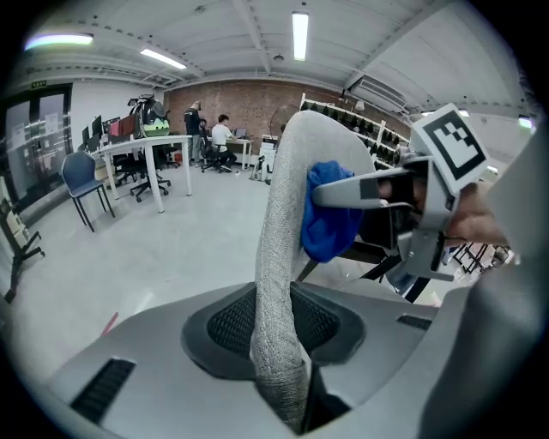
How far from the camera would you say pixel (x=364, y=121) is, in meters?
I'd say 2.205 m.

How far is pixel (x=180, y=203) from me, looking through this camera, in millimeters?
It's roughly 1421 mm from the lens.

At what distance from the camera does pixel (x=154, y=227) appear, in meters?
It's 0.984 m away.

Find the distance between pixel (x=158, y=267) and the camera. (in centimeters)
I'd estimate 68.9 cm.

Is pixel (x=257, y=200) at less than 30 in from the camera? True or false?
False.

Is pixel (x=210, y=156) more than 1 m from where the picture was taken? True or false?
True.

